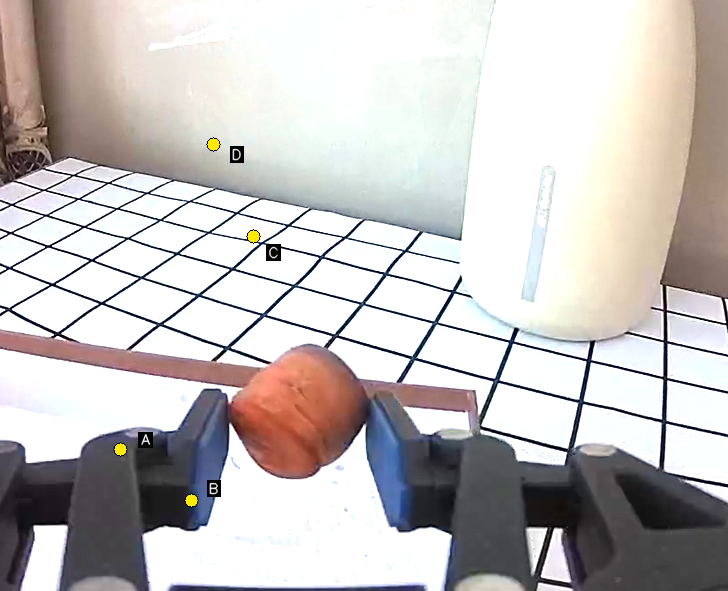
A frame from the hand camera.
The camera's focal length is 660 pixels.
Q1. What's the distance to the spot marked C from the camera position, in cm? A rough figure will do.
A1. 48 cm

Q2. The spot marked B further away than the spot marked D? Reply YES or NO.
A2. NO

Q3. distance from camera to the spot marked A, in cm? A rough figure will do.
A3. 9 cm

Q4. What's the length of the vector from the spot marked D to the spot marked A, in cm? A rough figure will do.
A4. 54 cm

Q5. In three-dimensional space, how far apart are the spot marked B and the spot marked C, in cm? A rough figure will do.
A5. 40 cm

